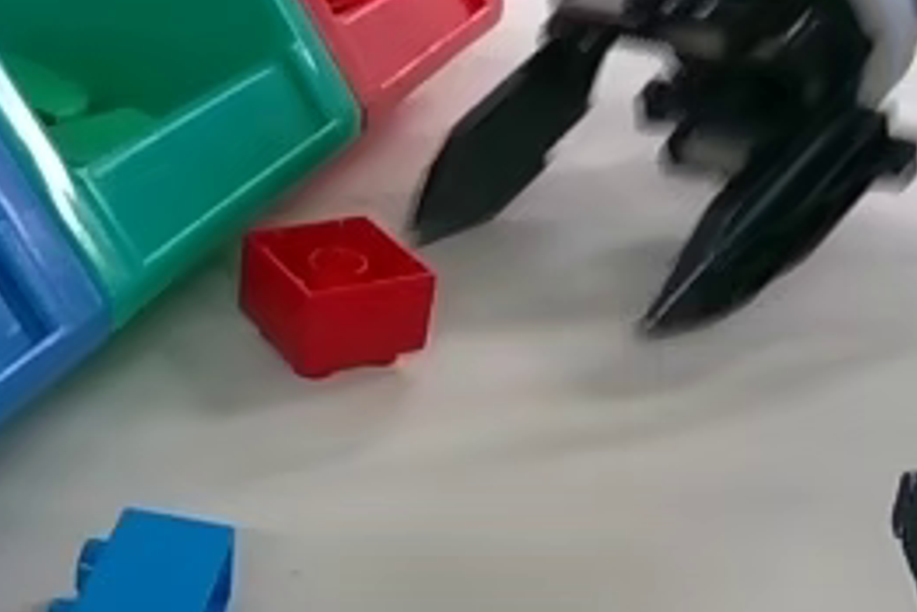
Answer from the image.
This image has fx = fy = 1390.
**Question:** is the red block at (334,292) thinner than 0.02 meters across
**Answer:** No

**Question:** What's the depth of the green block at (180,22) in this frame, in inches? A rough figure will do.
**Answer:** 14 inches

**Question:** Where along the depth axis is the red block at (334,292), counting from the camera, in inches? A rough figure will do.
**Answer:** 11 inches

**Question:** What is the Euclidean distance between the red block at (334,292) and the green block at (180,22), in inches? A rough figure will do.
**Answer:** 4 inches

